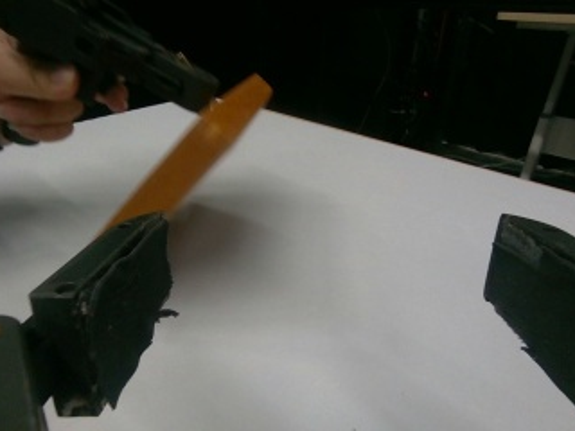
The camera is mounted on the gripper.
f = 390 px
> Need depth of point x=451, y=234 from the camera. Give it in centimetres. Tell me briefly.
32.8 cm or so.
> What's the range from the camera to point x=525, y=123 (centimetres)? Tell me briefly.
Roughly 176.5 cm.
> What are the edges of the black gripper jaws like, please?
Ragged and torn
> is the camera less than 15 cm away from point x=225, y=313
no
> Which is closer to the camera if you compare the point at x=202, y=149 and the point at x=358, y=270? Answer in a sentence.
It's the point at x=202, y=149.
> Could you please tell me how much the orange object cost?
I'm sorry, but its price can't be told from the photo.
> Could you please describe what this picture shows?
A hand holds a black device whose tip is at a flat orange object tilted over a white surface, with two dark, worn gripper jaws in the foreground and a dark background behind.
